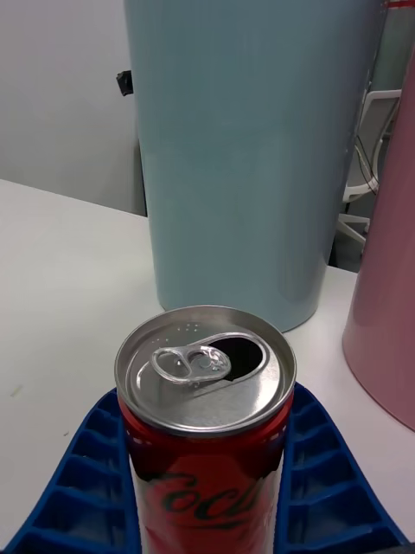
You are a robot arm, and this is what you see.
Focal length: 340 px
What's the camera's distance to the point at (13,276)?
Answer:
0.339 m
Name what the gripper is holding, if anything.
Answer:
A red soda can
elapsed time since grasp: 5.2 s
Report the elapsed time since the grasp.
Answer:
The elapsed time since the grasp is 5.2 s.
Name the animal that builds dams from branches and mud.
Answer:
The beaver builds dams from branches and mud.
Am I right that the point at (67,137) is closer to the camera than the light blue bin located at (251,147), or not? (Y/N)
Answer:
N
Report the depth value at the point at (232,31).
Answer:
0.155 m
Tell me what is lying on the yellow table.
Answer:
The table is white, not yellow, and a light blue cylinder and a pink one stand on it.
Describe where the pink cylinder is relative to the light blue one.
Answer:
The pink cylinder is to the right of the light blue one.
